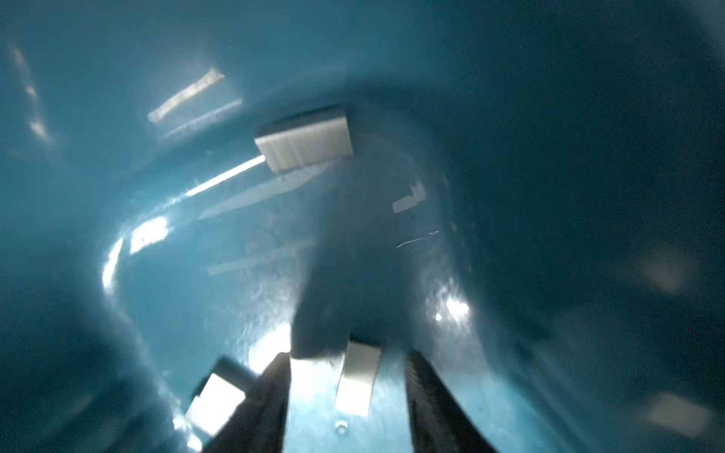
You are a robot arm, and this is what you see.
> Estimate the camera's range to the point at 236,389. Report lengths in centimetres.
~10.0 cm
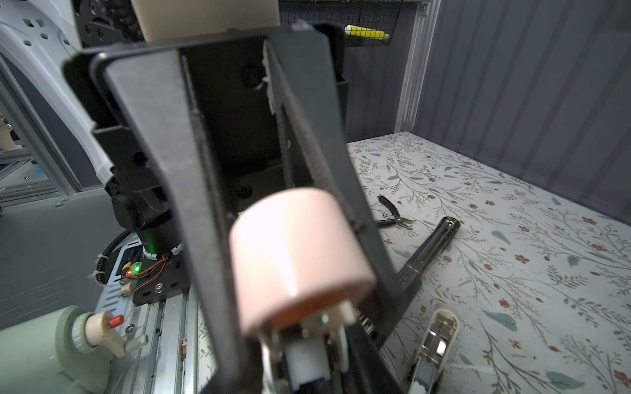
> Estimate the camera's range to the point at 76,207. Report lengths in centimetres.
~49.4 cm
